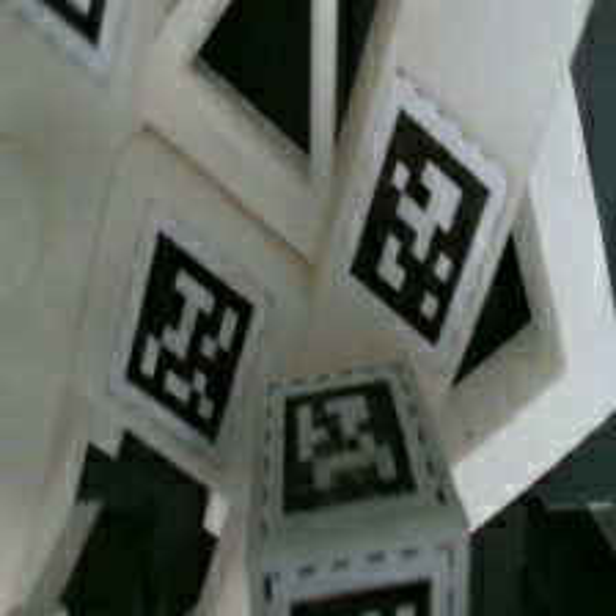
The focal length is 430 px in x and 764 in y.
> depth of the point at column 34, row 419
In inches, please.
3.6 in
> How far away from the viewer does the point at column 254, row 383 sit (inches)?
3.5 in
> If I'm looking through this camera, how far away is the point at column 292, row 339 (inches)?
3.4 in
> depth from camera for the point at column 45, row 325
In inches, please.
3.4 in
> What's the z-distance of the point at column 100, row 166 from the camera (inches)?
3.2 in
